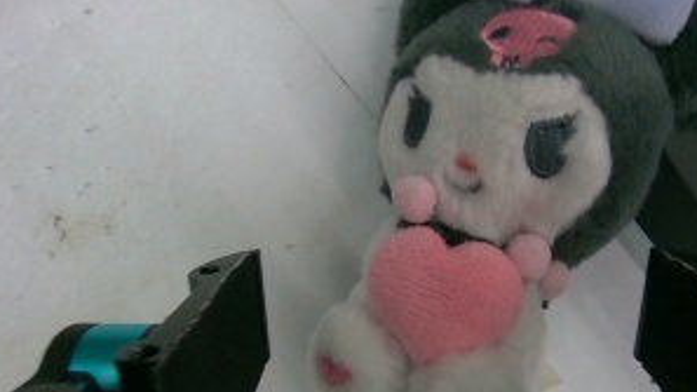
Side to side, the width of the pink heart @ (444,289) is about 1.0 inches.
The distance from the camera to the pink heart @ (444,289) is 3.6 inches.
The segment joining the pink heart @ (444,289) and the plush doll @ (555,69) has a length of 1.8 inches.
From the lens, the plush doll @ (555,69) is about 3.7 inches away.
